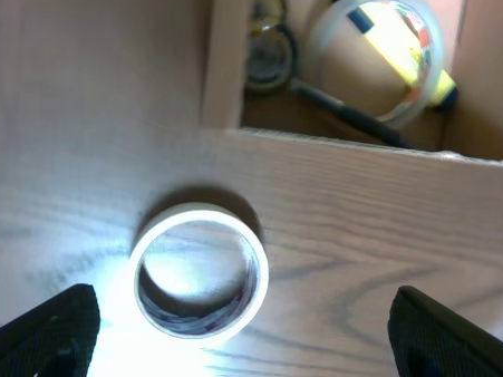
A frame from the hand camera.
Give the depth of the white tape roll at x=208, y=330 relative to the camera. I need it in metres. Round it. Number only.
0.24

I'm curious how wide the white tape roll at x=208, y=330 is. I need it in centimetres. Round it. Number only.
9

